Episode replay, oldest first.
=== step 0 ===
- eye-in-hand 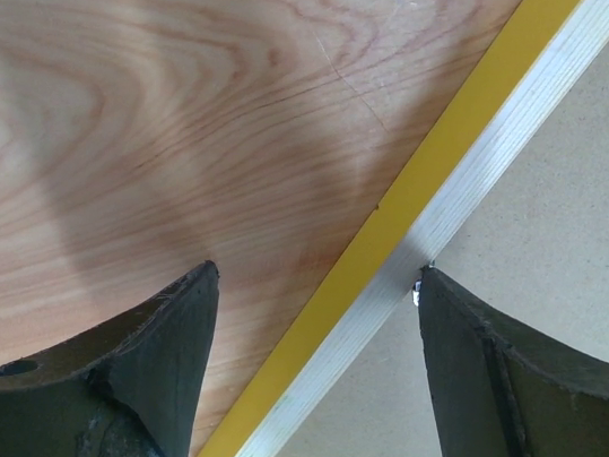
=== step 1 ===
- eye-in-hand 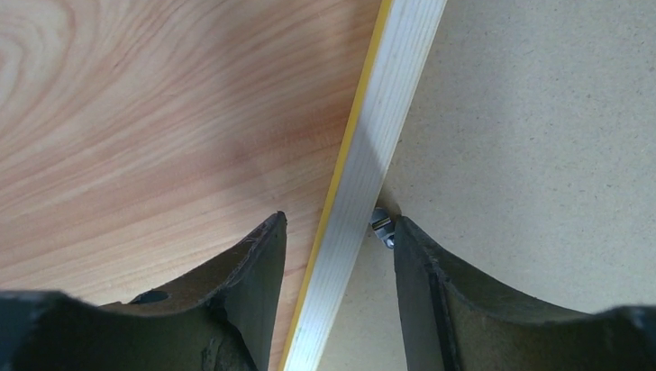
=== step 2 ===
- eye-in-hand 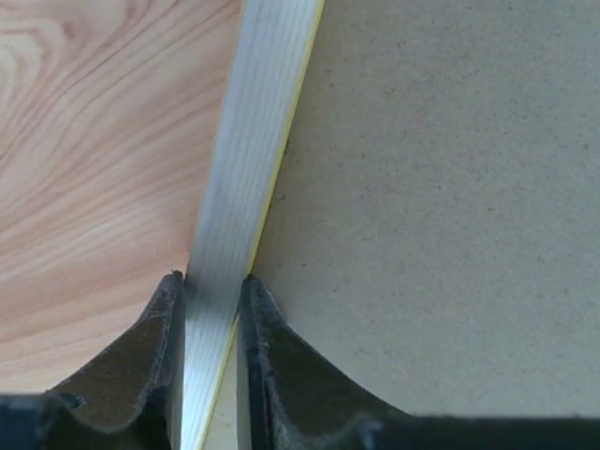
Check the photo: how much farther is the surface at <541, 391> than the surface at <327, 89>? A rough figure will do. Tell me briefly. About 3 centimetres.
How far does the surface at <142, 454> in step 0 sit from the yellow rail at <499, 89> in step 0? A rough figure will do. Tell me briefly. 12 centimetres or so.
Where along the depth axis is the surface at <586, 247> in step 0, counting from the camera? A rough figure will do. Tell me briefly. It's roughly 18 centimetres from the lens.
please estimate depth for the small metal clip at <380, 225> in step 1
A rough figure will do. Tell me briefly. The camera is 16 centimetres from the small metal clip at <380, 225> in step 1.
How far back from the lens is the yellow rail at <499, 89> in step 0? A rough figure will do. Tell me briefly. About 12 centimetres from the camera.
